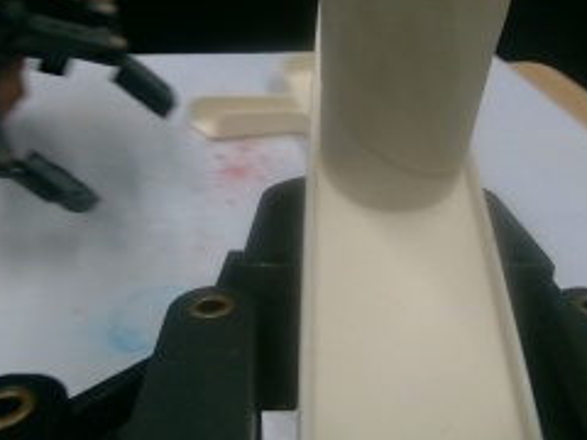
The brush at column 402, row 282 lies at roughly 3 in from the camera.
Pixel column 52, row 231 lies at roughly 12 in from the camera.
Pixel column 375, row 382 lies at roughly 3 in from the camera.
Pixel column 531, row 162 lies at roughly 16 in from the camera.
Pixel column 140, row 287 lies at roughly 11 in from the camera.
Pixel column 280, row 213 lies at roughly 4 in from the camera.
